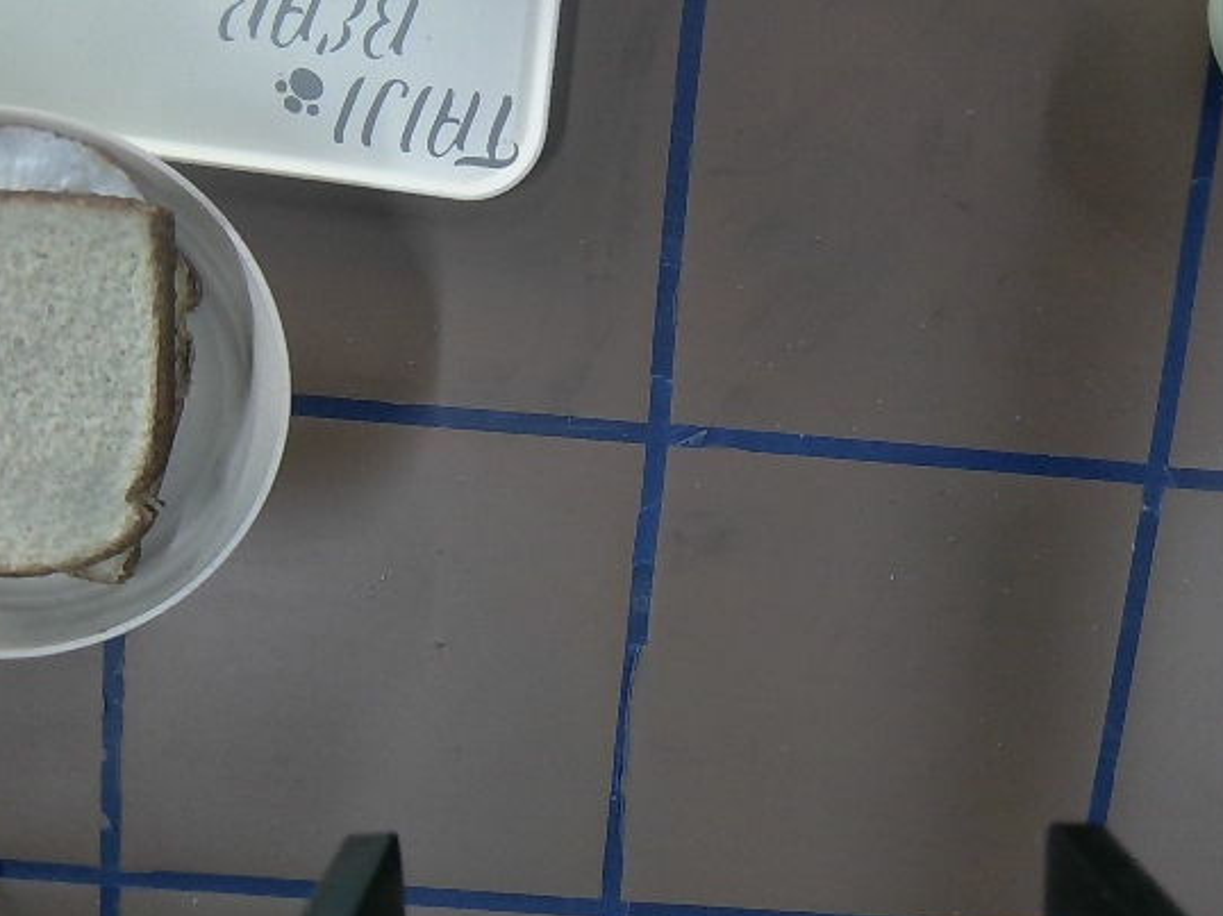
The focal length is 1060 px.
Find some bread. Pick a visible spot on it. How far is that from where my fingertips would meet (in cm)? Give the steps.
Where the fingertips would meet: at (716, 851), depth ≈ 16.0 cm
Bread: at (46, 351), depth ≈ 36.0 cm
Ahead = object depth − fingertip depth = 36.0 − 16.0 = 20.0 cm
Right of the fingertips ≈ -21.4 cm
Down from the fingertips ≈ -9.8 cm
Total distance = √(ahead² + right² + down²) = √(20.0² + (-21.4)² + (-9.8)²) = 30.9 cm
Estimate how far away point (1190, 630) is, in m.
0.517
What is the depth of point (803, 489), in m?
0.500
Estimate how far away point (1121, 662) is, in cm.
51.8
